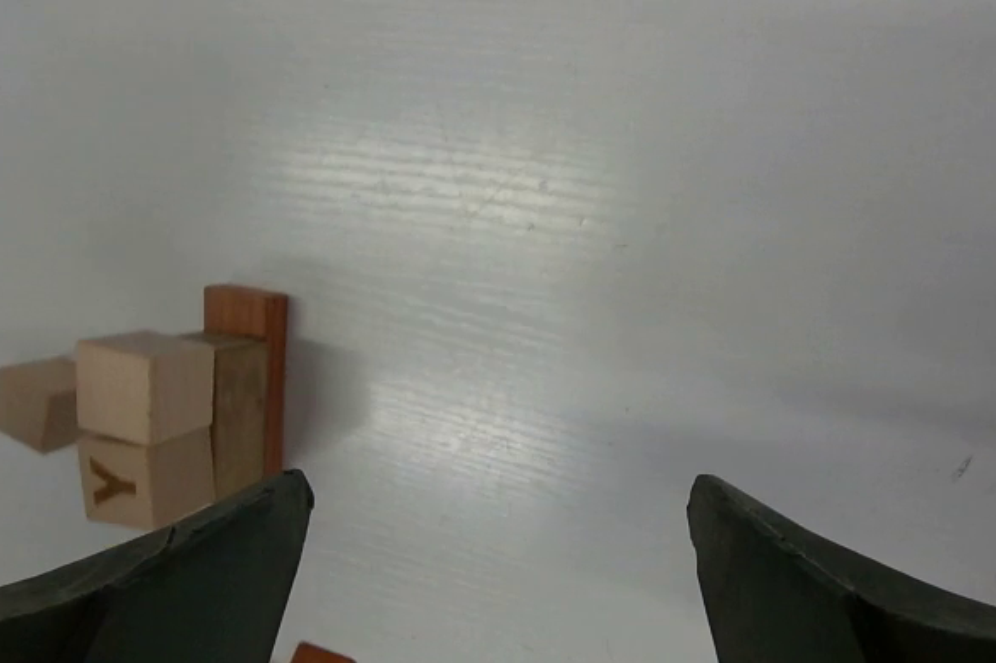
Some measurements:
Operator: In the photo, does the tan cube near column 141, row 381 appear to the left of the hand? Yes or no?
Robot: yes
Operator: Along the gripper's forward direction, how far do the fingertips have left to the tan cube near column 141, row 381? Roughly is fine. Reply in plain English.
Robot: 6 centimetres in the pointing direction.
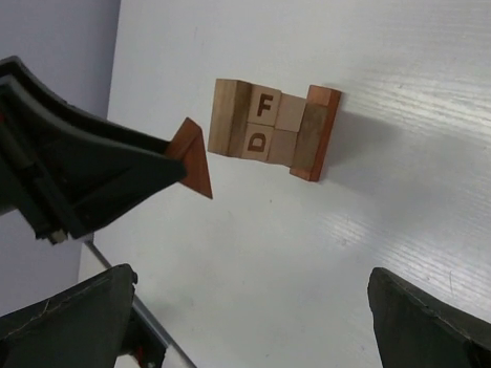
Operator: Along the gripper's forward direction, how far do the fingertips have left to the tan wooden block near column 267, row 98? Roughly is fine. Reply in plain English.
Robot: 21 centimetres in the pointing direction.
